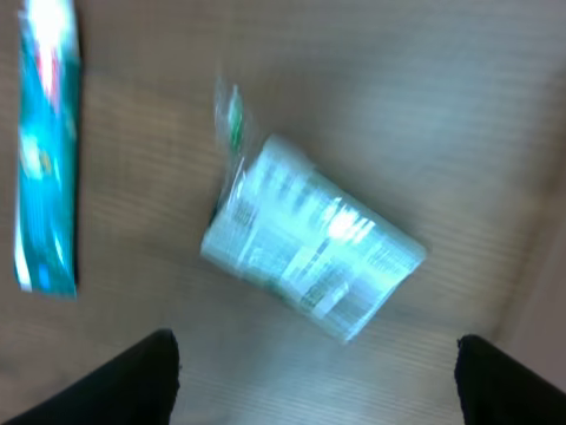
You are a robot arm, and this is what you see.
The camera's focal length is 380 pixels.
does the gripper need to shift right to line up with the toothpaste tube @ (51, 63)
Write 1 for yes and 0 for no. 0
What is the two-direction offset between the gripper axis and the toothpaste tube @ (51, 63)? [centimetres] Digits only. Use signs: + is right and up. [-11.8, 5.8]
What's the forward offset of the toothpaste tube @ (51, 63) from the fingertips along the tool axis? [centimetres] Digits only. 10.8
